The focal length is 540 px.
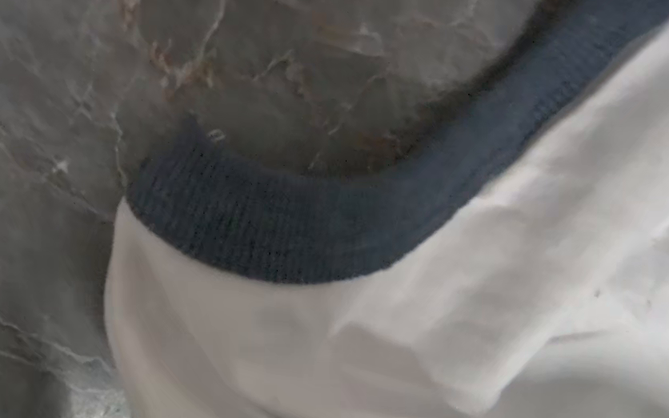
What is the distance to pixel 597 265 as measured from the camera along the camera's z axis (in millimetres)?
139

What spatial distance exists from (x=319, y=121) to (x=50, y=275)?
59mm

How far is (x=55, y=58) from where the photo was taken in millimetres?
84

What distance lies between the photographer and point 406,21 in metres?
0.12

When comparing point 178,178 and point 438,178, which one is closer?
point 178,178

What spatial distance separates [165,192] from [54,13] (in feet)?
0.11

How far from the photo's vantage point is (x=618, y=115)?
135 millimetres

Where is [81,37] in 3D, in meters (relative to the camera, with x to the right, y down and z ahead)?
(-0.042, -0.027, 0.085)

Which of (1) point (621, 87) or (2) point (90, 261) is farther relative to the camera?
(1) point (621, 87)

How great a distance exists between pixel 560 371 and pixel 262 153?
9.5 cm

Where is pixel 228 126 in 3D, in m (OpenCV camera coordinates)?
(-0.021, -0.014, 0.101)

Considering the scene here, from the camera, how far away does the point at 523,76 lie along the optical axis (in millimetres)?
126

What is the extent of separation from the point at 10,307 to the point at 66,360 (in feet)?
0.05

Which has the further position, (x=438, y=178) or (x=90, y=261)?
(x=438, y=178)

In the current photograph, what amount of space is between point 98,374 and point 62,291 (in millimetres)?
18

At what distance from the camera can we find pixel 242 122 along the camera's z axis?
102mm

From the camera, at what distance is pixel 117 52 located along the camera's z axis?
0.09m

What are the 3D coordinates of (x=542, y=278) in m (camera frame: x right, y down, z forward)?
(0.044, 0.015, 0.132)

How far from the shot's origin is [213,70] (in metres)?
0.10

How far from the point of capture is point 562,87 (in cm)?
12.8

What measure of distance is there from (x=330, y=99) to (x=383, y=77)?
0.47 inches
